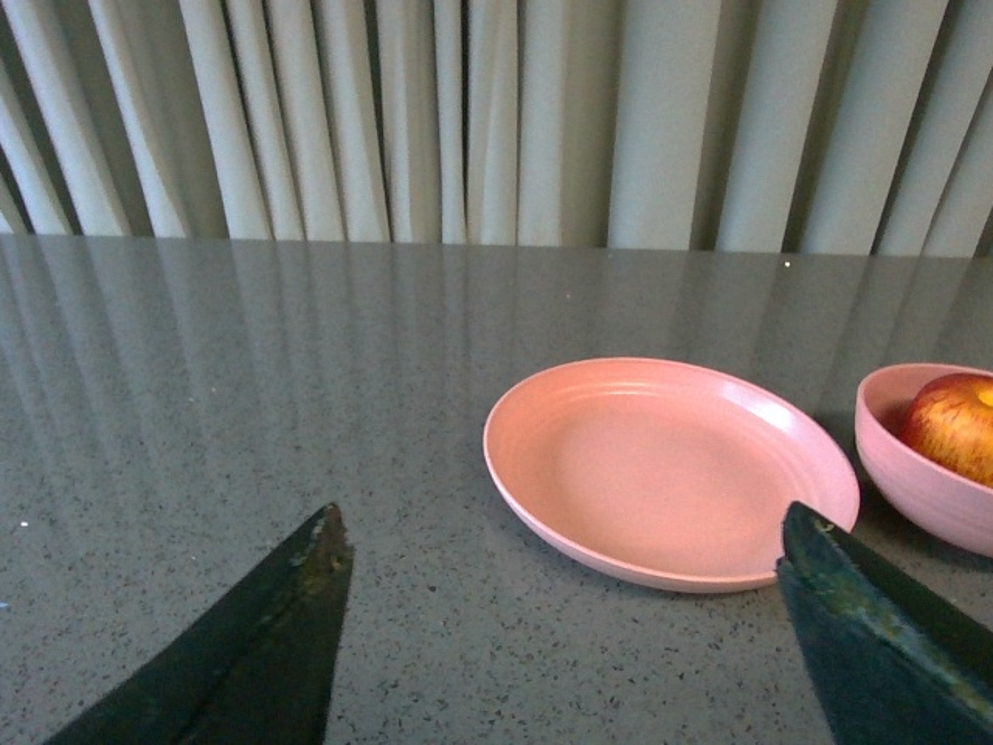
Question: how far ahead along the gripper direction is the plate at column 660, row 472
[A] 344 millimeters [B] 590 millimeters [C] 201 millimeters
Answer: C

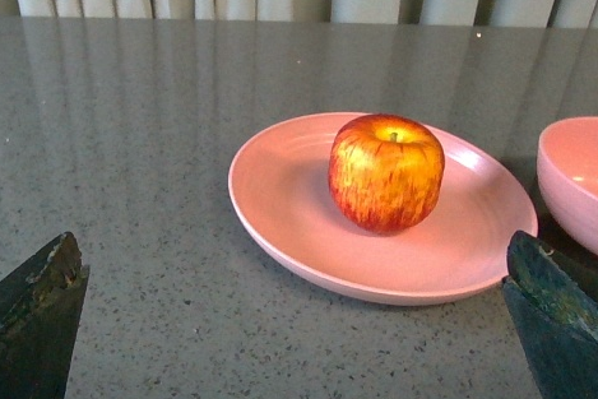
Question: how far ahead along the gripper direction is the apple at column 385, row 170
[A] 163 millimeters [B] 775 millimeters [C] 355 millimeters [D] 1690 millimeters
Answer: A

